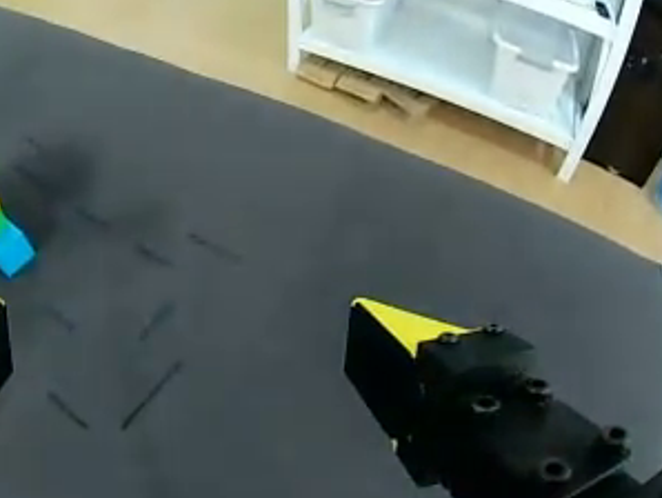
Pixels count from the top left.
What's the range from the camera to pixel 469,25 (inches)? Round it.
Approximately 66 in
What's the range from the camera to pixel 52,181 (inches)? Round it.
Approximately 14 in
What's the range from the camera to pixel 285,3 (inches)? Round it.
Approximately 82 in
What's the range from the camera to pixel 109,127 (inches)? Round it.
Approximately 16 in
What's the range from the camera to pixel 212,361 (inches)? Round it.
Approximately 12 in
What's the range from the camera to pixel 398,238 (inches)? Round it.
Approximately 15 in
